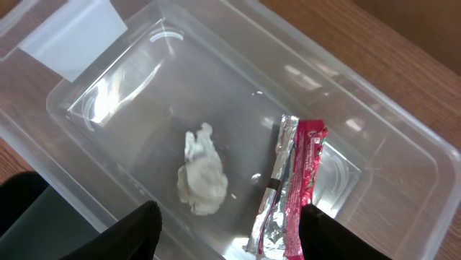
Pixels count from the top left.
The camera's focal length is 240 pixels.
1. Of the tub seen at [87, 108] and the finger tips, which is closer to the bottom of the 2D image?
the finger tips
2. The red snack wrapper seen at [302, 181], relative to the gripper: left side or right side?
right
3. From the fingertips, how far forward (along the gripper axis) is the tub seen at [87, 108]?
about 6.7 inches
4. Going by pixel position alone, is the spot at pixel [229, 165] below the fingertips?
no
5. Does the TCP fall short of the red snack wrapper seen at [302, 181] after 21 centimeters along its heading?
no
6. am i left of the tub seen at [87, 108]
no
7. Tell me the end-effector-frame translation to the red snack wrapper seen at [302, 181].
right 2.5 inches, down 2.2 inches and forward 3.7 inches
